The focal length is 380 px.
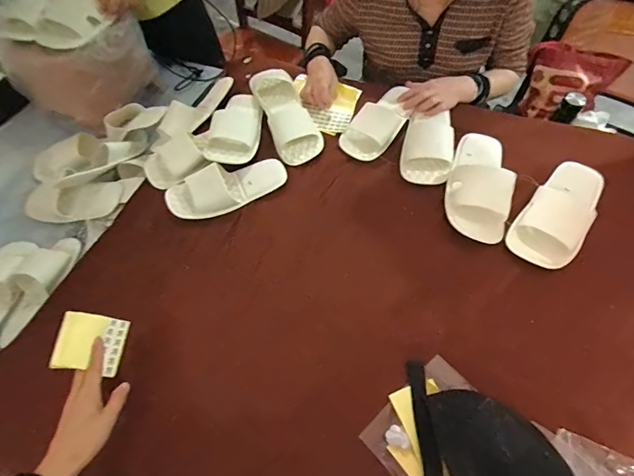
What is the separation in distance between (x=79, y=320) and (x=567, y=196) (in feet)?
2.744

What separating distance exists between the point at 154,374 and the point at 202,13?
3.480ft

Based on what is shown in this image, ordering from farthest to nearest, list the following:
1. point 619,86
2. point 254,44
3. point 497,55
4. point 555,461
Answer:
point 619,86, point 254,44, point 497,55, point 555,461

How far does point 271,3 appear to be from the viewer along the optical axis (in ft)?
4.887

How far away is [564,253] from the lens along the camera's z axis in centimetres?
66.9

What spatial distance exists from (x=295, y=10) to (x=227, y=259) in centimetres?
123.9

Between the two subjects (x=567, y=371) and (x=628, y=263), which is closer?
(x=567, y=371)

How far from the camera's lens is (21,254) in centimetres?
79.2

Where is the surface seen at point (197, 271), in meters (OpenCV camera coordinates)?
(-0.214, 0.060, 0.675)

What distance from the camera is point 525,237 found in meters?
0.682

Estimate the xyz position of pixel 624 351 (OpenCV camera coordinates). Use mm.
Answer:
(487, 180, 600)

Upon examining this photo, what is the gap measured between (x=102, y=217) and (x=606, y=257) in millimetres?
985

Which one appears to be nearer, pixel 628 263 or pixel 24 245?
pixel 628 263

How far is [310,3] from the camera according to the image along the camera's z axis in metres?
1.507

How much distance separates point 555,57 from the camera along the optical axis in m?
1.158

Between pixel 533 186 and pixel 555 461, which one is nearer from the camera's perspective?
pixel 555 461

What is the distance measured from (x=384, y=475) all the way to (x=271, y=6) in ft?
5.240

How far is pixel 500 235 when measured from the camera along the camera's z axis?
0.697 metres

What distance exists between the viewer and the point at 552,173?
76.9 centimetres

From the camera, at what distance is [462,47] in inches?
35.14

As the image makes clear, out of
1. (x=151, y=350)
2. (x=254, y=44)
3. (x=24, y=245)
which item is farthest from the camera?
(x=254, y=44)

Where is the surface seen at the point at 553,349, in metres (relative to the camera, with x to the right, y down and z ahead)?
(0.380, 0.179, 0.608)

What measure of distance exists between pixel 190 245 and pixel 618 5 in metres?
2.327
